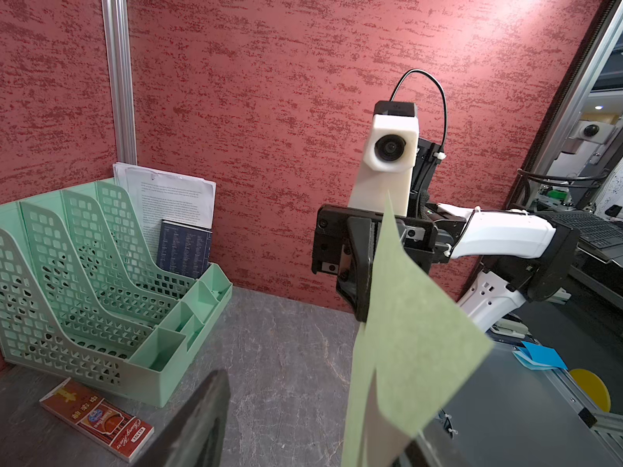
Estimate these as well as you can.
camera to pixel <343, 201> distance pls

It's 28.3 inches away.

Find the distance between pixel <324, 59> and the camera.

The camera is 23.6 inches from pixel <324, 59>.

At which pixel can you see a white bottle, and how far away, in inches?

This image doesn't seem to have a white bottle in it.

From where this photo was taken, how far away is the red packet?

The red packet sits about 16.4 inches away.

